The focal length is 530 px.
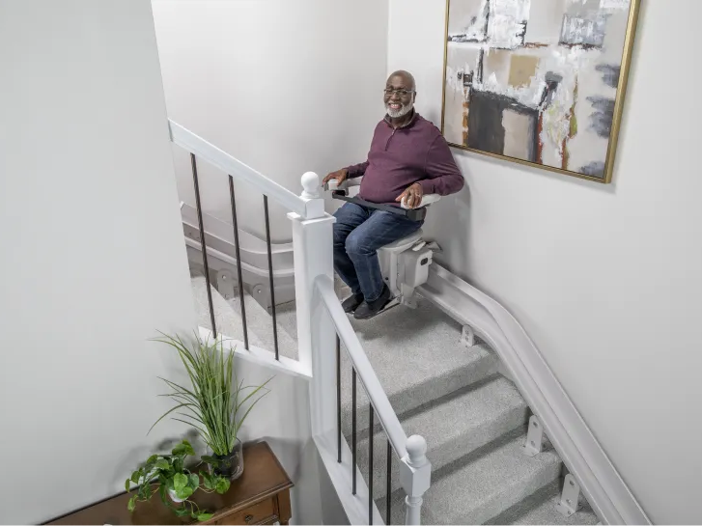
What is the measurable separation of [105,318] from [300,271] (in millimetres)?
637

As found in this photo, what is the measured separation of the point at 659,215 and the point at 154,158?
63.3 inches

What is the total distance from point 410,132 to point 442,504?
1.60m

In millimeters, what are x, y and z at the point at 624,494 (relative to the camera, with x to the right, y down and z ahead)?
(1066, 903, 2064)

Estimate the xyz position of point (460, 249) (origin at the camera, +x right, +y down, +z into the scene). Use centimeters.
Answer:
(56, -7, 271)

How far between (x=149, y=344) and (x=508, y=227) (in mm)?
1569

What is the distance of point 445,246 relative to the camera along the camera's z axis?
281 cm

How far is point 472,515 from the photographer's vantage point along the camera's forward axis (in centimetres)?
213

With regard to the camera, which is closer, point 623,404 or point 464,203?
point 623,404

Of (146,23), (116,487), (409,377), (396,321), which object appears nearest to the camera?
(146,23)

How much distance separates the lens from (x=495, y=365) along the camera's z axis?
2633mm

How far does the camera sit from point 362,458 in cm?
224

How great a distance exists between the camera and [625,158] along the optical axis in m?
1.85

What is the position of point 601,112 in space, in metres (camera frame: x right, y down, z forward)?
(0.88, -0.53, 1.86)

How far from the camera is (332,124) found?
2872 millimetres

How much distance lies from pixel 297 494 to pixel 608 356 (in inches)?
53.5

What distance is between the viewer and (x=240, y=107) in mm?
2606

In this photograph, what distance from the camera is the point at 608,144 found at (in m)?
1.87

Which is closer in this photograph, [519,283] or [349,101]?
[519,283]

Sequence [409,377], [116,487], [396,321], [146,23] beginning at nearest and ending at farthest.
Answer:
[146,23]
[116,487]
[409,377]
[396,321]

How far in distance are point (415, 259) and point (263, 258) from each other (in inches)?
32.2

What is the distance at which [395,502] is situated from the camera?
2.17 metres

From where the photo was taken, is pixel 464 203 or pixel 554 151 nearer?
pixel 554 151
